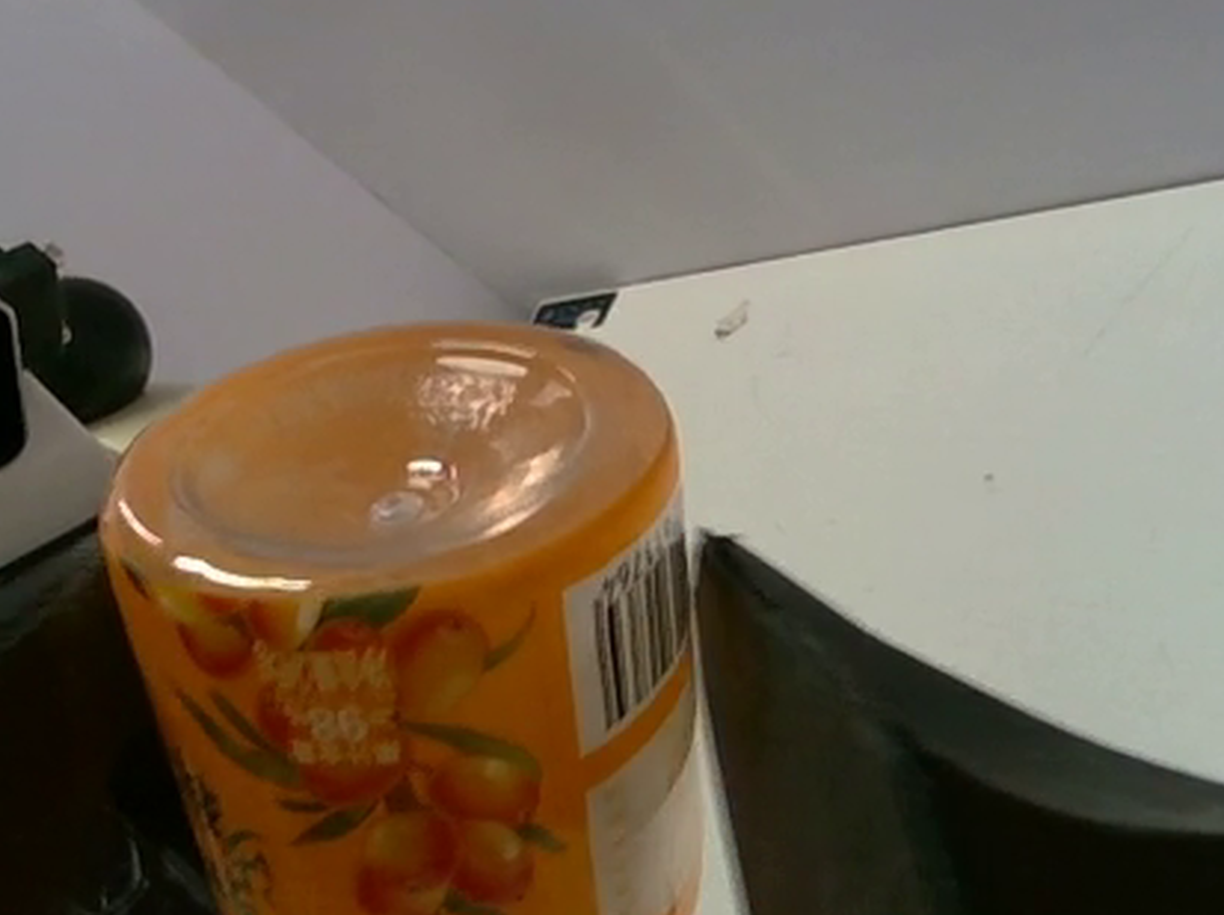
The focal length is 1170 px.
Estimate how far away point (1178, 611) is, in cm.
44.9
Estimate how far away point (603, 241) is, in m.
0.887
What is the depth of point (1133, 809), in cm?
6.5
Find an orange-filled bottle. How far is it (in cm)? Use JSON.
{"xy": [395, 549], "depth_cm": 11.1}
